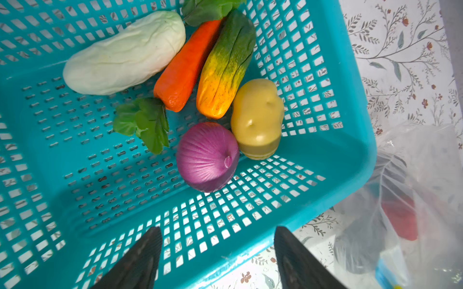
**Question:** Say whether I should move up or down, in my camera's view, to point at the green-and-yellow vegetable at pixel (229, 59).
**Answer:** Needs to go up.

**Question:** The green leaf at pixel (200, 11) right of the gripper?
**Answer:** No.

**Question:** What distance along the pointing axis separates the jaws from the green-and-yellow vegetable at pixel (229, 59)?
**Answer:** 13.9 cm from the fingertips.

**Question:** The teal basket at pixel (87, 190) within 9.8 cm of the fingers' ends?
**Answer:** No.

**Question:** Next target the yellow-green vegetable at pixel (258, 114): what gripper-frame move gets the fingertips there?
**Answer:** It's 4.7 cm to the right, 3.3 cm up and 11.2 cm forward.

**Question:** how should u move the fingers to reach the purple onion (side, height, depth)
**Answer:** Approximately 0.8 cm to the left, 0.8 cm up and 7.9 cm forward.

